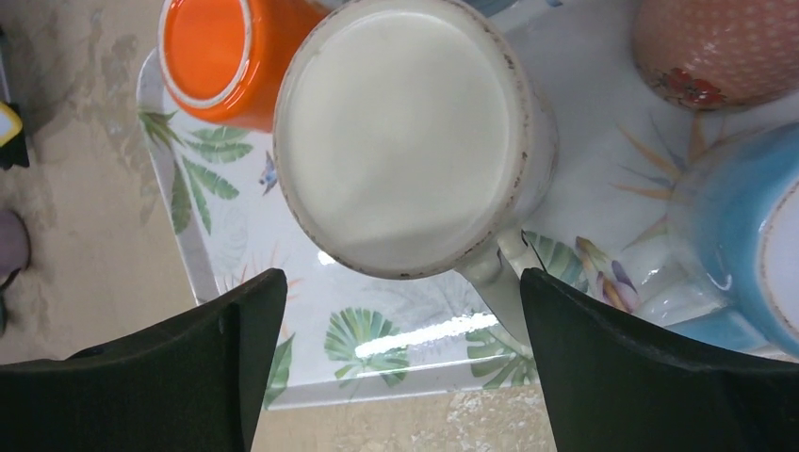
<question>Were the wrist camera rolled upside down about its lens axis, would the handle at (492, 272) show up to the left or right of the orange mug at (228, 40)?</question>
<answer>left</answer>
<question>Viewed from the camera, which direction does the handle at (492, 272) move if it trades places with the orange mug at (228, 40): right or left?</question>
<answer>left</answer>
